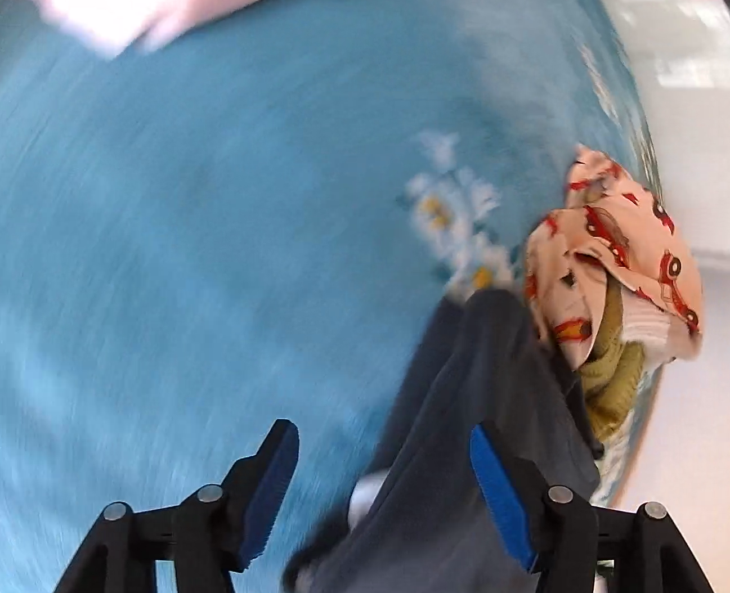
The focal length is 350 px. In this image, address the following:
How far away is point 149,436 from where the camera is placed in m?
0.124

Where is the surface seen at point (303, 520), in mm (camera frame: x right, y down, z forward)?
(-37, 127, 166)

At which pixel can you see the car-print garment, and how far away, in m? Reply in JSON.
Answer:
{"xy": [617, 252], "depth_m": 0.252}

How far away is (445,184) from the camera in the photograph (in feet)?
0.722

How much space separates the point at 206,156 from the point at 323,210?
0.066m

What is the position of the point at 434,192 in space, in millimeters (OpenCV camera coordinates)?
(44, -68, 214)

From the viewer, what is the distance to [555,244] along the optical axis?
0.837 feet

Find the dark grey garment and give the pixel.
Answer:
[465, 444]

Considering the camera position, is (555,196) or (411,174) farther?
(555,196)

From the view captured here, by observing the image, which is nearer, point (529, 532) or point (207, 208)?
point (529, 532)

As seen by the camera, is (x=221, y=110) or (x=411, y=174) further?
(x=411, y=174)

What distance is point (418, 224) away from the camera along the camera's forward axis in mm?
207

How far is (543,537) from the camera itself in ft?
0.186

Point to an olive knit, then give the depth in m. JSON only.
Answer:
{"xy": [611, 382], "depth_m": 0.272}

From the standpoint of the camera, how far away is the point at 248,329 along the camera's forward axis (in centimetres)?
15.2

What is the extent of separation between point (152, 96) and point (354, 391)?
0.189m

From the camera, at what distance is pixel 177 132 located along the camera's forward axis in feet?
0.434

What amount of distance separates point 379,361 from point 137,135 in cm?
17.4

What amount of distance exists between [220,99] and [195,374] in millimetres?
133

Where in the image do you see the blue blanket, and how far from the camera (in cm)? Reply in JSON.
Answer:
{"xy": [149, 275], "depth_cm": 12.8}

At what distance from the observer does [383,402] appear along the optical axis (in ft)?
0.637
